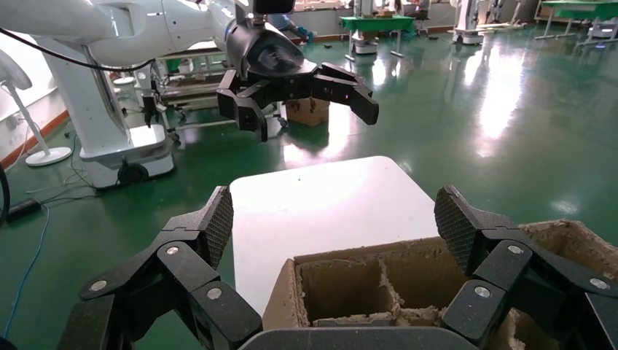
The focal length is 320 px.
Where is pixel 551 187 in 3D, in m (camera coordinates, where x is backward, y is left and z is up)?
(-2.248, -1.714, -0.068)

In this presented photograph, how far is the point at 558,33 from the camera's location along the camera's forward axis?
19.508 feet

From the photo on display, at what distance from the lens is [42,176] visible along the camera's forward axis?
2.663 meters

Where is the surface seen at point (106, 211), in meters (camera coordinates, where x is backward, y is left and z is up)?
(-2.231, 1.449, -0.233)

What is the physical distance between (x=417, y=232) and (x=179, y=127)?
2.995m

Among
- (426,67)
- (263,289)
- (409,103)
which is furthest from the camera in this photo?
(426,67)

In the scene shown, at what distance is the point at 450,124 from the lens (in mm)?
3163

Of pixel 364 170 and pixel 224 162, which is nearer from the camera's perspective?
pixel 364 170

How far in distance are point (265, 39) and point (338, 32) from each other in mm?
6839

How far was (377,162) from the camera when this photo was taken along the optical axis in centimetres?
111.8

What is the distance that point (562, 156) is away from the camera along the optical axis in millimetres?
2583

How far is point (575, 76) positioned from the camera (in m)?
4.226

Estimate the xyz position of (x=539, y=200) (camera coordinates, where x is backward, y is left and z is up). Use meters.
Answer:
(-2.132, -1.545, -0.153)

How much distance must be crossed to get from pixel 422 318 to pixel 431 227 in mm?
524

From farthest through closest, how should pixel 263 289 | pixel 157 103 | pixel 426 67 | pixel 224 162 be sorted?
pixel 426 67 > pixel 224 162 > pixel 157 103 > pixel 263 289

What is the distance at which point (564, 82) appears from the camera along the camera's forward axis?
158.81 inches

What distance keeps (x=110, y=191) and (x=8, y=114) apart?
5.491 feet

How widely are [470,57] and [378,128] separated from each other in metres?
3.192

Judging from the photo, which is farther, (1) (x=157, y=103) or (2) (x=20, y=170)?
(2) (x=20, y=170)

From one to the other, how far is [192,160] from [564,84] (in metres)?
4.519

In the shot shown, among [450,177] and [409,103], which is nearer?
[450,177]

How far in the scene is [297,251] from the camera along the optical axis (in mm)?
777

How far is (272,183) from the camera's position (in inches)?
40.85
